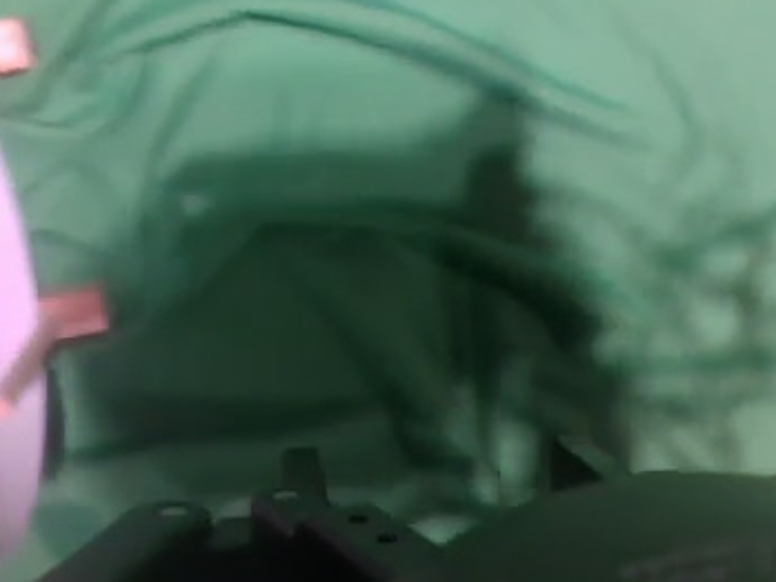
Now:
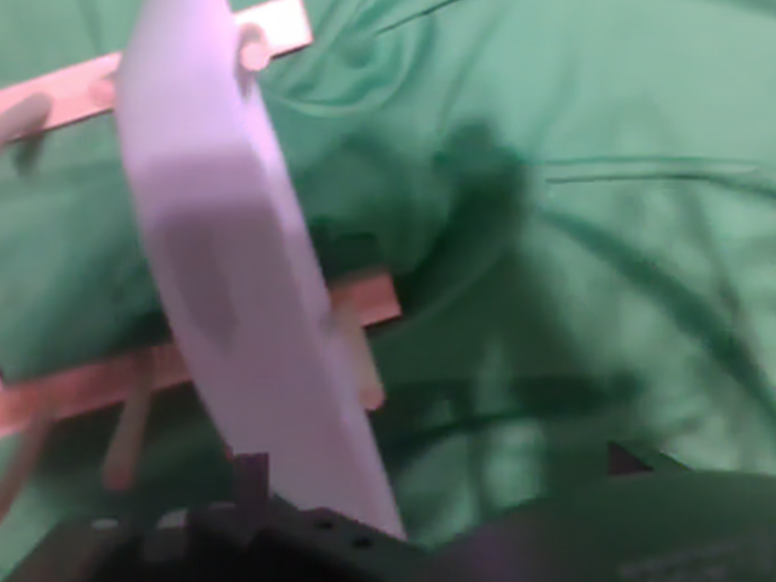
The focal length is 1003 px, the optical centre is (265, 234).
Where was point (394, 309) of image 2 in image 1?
[101, 324]
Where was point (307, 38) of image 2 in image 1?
[29, 62]
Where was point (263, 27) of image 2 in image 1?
out of view
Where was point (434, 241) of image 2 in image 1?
[147, 262]
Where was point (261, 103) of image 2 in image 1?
out of view
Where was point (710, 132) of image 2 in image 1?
[407, 187]
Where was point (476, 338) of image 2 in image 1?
[183, 357]
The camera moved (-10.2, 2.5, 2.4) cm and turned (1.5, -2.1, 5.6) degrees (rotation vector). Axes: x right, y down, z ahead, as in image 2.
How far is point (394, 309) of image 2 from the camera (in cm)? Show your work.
Same point in image 1: (101, 324)
Lens distortion: small
Without the rotation = (101, 324) rotated by (-1.5, 2.1, -5.6) degrees = (149, 364)
Disparity in x = 149 − 394 = -245 px
Pixels from centre = 149 − 265 = -116 px
Depth = (focal length × move right − pixels from centre × move ahead) ÷ disparity = (1003 × (-10.2) − (-116) × 2.4) ÷ (-245) = (-10230.6 − (-278.4)) ÷ (-245) = -9952.2 ÷ (-245) = 40.6 cm
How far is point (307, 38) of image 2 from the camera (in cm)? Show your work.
Same point in image 1: (29, 62)
Lens distortion: small
Without the rotation = (29, 62) rotated by (-1.5, 2.1, -5.6) degrees = (54, 112)
Disparity in x = 54 − 307 = -253 px
Pixels from centre = 54 − 265 = -211 px
Depth = (focal length × move right − pixels from centre × move ahead) ÷ disparity = (1003 × (-10.2) − (-211) × 2.4) ÷ (-253) = (-10230.6 − (-506.4)) ÷ (-253) = -9724.2 ÷ (-253) = 38.4 cm
